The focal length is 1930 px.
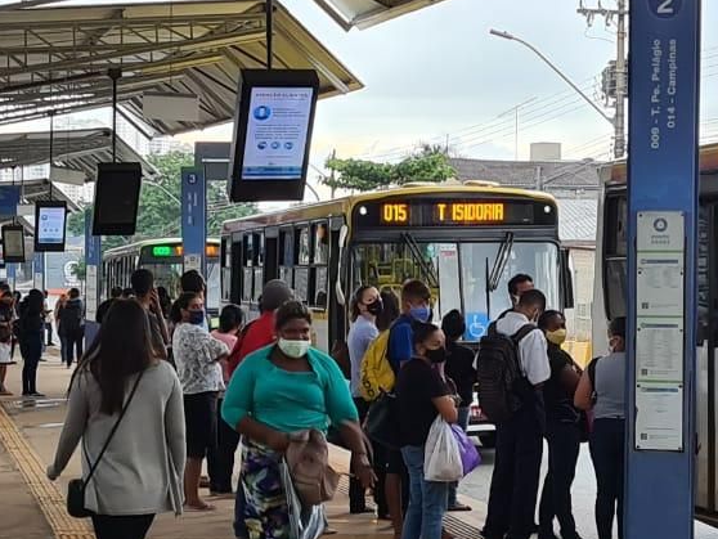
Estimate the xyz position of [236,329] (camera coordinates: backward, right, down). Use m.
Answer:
(-17.81, -1.12, 0.56)

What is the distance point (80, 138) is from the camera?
5458 centimetres

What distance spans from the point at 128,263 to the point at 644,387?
41.4 m

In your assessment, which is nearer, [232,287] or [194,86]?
[232,287]

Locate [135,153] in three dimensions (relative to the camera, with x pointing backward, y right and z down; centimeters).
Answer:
(-5600, -634, -329)

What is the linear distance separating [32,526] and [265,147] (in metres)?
11.1

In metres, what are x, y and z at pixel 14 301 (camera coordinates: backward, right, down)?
(-38.68, -6.76, 0.65)

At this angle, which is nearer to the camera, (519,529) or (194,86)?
(519,529)

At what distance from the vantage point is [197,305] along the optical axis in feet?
54.2

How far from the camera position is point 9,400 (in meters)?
31.9

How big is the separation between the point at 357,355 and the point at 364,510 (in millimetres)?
1622

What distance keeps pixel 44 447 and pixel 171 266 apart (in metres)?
24.7

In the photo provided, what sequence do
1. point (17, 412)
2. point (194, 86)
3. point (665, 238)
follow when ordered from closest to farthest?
1. point (665, 238)
2. point (17, 412)
3. point (194, 86)

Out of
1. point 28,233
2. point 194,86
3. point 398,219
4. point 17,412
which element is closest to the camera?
point 398,219

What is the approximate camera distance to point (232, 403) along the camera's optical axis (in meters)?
10.3

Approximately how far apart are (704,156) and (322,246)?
1193 centimetres

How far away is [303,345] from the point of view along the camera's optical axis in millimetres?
10315

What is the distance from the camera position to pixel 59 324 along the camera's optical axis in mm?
39603

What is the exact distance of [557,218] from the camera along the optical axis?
900 inches

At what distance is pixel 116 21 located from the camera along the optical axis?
117ft

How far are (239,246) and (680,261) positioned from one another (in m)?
22.5

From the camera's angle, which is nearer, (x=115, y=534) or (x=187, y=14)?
(x=115, y=534)

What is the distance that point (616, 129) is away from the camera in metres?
51.3
